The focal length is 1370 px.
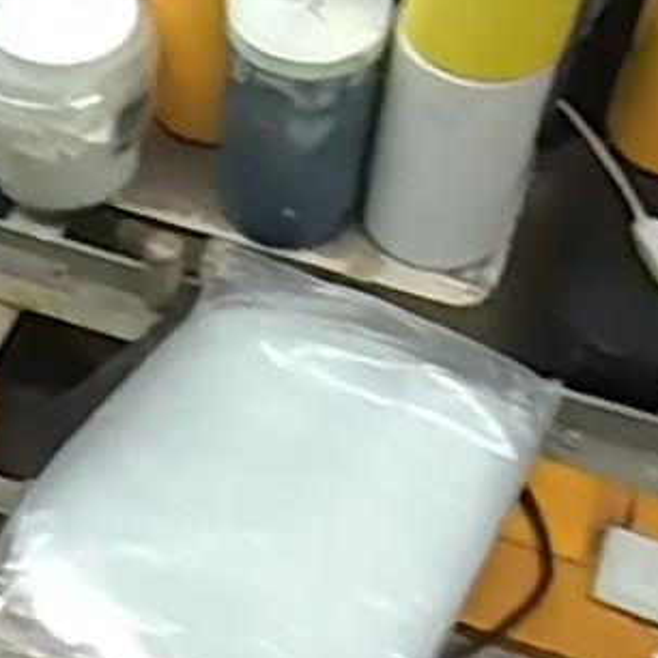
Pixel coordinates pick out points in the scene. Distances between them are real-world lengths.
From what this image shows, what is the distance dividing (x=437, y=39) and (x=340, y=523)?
0.27 meters

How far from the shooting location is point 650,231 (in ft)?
3.09

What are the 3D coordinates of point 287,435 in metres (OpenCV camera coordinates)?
(-0.024, 0.060, 0.768)

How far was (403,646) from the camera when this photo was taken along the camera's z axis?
0.70m

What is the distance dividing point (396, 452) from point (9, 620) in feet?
0.77

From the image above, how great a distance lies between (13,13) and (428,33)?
267 mm

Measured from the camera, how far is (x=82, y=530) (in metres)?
0.71

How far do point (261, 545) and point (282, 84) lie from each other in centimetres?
27.0

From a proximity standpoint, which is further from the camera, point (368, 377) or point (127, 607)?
point (368, 377)

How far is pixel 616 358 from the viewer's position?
90.4cm

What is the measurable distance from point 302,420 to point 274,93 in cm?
19.7

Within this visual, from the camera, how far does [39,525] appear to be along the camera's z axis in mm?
718

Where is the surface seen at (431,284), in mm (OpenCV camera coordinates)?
(66, -29, 917)

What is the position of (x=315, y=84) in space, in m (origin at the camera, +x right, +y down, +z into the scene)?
(-0.009, -0.142, 0.803)

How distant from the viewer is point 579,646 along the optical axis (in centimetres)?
76.6

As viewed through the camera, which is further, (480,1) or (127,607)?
(480,1)

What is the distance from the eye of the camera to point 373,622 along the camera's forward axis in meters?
0.70

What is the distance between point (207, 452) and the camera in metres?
0.75

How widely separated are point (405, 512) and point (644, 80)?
1.163 ft

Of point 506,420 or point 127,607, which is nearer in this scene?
point 127,607

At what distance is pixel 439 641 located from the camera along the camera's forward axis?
2.364ft
